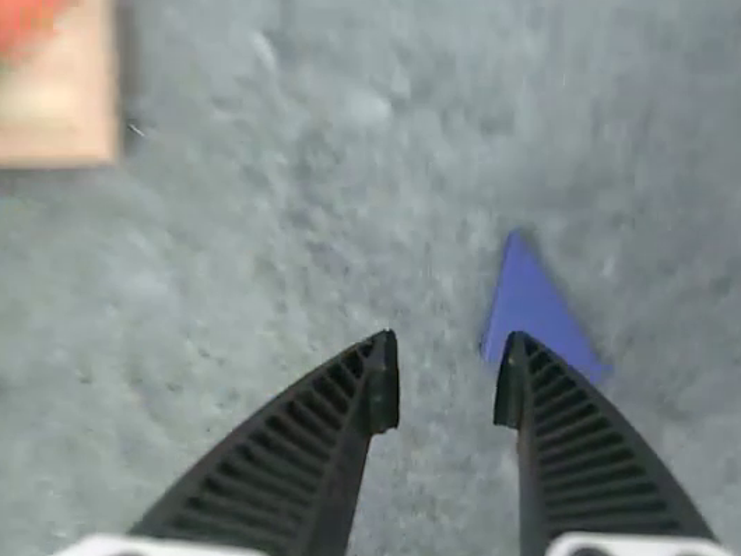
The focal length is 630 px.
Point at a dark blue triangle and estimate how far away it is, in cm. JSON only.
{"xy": [527, 302], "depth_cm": 21.9}
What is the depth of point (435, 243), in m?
0.22
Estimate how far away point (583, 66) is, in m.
0.23
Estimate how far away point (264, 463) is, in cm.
9.0
